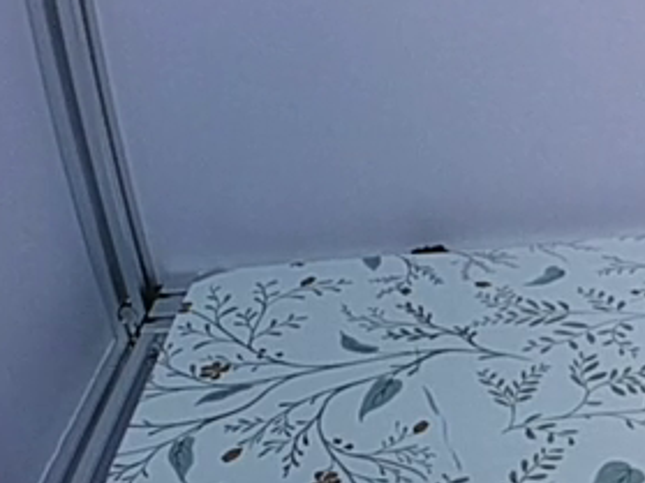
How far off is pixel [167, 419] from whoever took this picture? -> 371 millimetres
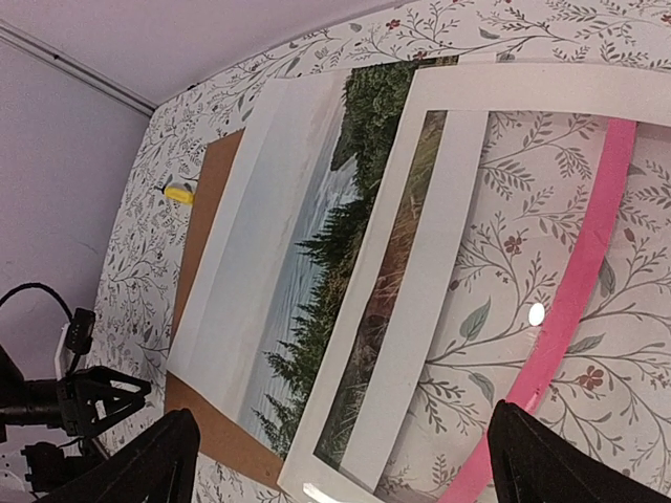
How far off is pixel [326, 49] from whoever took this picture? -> 405 millimetres
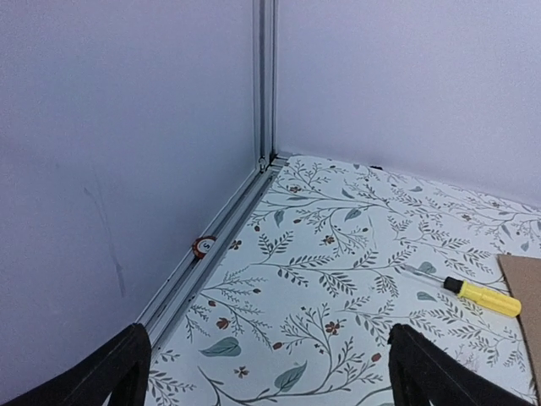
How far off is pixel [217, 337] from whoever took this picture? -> 225 millimetres
